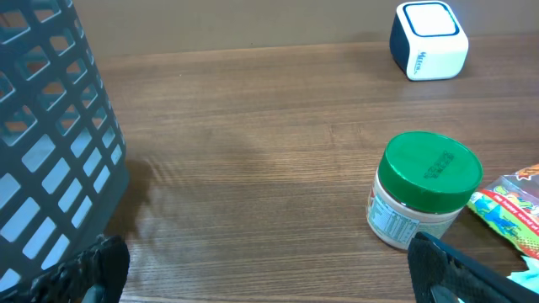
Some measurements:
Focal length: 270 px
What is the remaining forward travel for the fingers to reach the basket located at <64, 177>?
About 4.1 inches.
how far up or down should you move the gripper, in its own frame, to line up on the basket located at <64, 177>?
Down 1.4 inches.
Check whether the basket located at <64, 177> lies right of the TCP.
No.
